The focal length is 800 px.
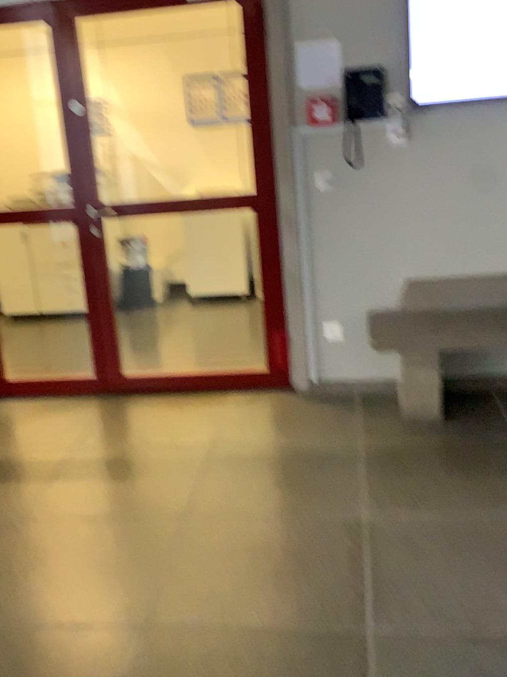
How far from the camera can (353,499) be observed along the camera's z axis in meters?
3.23

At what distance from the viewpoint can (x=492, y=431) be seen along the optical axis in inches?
150

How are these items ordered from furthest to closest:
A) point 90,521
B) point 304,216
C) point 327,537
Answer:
point 304,216
point 90,521
point 327,537

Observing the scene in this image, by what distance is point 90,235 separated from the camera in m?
4.38

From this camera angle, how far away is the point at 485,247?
4.04 m

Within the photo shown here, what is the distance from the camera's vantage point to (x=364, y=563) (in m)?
2.79

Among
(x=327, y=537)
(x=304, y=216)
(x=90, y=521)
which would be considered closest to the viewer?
(x=327, y=537)

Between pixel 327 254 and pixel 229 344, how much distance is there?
0.87 meters

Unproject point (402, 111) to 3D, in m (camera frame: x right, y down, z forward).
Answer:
(0.73, -1.11, 3.87)

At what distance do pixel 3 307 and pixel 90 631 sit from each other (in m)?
2.68

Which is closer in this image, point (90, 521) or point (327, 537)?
point (327, 537)

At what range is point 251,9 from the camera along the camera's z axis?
3.93 metres

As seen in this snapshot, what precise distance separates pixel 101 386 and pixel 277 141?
1688mm

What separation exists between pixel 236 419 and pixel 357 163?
144cm

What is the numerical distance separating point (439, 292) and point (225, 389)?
1.31m

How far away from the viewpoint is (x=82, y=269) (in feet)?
14.6

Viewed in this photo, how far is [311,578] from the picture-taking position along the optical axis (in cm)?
274

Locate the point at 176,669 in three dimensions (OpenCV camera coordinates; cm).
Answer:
(-22, 94, 235)

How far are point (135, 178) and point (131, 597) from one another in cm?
242

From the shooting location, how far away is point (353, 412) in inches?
165

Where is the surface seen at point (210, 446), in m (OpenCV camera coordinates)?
(-0.21, 0.51, 3.84)

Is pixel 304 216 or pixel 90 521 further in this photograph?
pixel 304 216
